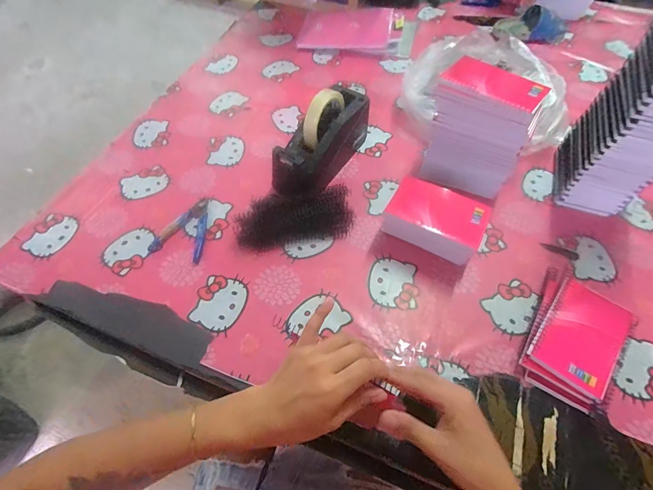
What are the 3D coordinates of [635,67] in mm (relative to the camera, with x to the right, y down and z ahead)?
(408, -235, 436)

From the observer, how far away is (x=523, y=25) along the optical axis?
82.0cm

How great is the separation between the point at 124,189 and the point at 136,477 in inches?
18.40

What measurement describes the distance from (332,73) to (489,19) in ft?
1.62

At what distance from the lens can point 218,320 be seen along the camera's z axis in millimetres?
478

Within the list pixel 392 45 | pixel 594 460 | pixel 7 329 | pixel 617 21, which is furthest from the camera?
pixel 7 329

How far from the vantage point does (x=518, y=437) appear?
396mm

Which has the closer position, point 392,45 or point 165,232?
point 165,232

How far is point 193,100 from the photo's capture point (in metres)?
0.74

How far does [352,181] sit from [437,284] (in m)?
0.24

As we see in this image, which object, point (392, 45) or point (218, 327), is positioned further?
point (392, 45)

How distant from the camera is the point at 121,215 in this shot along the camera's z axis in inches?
22.70

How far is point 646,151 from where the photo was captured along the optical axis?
452 mm

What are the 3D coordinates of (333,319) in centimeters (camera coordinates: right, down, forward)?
(1.0, 10.4, 46.9)

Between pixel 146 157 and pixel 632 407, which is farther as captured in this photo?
pixel 146 157

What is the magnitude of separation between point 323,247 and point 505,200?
329 millimetres

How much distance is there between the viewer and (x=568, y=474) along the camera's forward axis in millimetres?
375

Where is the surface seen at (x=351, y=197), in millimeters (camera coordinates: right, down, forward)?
(43, -82, 579)

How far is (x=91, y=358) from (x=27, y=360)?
27.6 centimetres

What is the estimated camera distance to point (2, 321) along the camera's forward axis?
140.2cm

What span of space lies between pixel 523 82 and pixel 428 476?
1.918 ft

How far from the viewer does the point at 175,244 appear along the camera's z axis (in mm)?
542

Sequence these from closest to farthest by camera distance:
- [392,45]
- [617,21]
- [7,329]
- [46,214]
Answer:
1. [46,214]
2. [392,45]
3. [617,21]
4. [7,329]
